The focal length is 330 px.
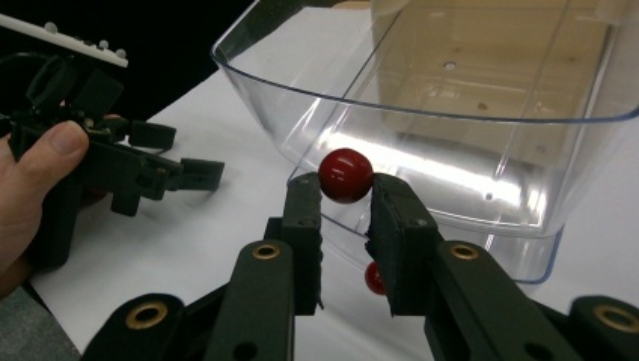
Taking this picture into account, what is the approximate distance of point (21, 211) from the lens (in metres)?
0.194

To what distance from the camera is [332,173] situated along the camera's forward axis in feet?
0.365

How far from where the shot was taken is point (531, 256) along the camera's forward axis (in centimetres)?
18.2

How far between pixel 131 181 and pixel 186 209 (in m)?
0.061

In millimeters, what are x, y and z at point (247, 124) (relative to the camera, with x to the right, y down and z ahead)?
(-72, -57, 333)

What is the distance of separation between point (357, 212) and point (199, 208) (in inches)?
5.04

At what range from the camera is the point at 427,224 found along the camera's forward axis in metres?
0.075

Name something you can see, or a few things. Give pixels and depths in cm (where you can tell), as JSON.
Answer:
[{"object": "small red ball", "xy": [345, 175], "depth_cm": 10.9}, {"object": "clear plastic bin", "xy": [452, 113]}]

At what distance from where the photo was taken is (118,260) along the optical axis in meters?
0.242

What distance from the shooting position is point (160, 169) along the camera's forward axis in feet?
0.709

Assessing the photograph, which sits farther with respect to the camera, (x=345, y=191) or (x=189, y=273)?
(x=189, y=273)

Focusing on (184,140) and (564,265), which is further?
(184,140)

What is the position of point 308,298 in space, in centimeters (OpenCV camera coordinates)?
(-0.3, 2.9, 7.9)

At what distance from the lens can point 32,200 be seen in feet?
0.637

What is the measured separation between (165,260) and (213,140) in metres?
0.134

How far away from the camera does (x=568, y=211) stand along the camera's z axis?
0.641ft

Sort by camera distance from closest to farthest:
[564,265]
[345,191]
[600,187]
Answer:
1. [345,191]
2. [564,265]
3. [600,187]

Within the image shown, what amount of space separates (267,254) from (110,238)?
24.5 cm
